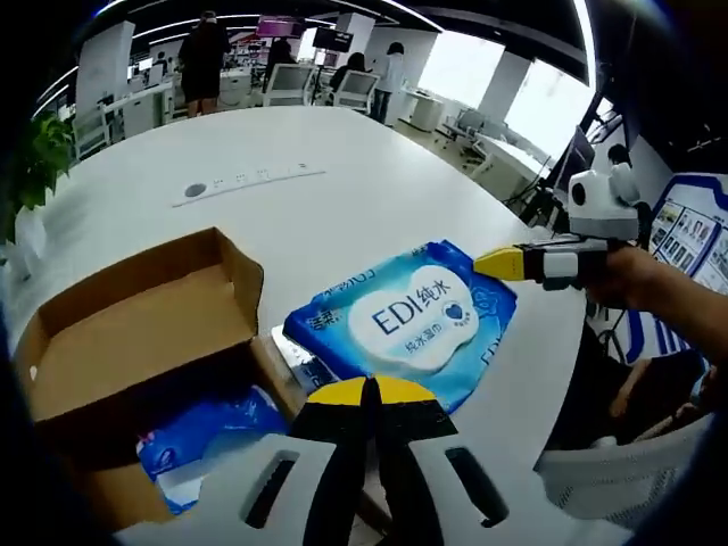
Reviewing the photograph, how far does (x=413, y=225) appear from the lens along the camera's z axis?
387 mm

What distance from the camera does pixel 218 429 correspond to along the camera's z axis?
0.326 feet

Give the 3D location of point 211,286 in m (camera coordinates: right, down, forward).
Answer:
(-0.140, 0.013, 0.175)

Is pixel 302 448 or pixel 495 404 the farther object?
pixel 495 404

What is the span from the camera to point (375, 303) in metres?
0.164

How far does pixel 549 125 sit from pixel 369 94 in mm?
3350

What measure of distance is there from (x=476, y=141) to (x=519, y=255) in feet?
14.242

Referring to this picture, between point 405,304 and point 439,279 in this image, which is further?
point 439,279

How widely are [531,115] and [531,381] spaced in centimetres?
493.9

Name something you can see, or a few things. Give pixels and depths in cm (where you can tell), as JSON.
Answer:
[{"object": "brown shoe box", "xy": [137, 330]}, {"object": "blue packet", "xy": [211, 427], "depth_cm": 9.8}, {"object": "big blue wipes pack", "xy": [404, 324], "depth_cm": 15.7}, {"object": "white table", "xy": [341, 205], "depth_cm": 37.2}]

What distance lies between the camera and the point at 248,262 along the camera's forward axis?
12.6cm

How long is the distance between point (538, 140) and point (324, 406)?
498.3 cm

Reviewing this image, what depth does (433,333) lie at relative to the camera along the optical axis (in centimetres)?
15.8

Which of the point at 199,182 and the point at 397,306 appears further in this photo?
the point at 199,182

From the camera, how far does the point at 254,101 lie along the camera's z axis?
1.895 metres

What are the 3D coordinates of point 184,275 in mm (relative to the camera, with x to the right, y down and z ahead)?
(-197, 5, 197)

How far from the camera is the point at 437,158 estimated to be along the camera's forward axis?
68.7 centimetres

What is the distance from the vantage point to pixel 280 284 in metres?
0.247
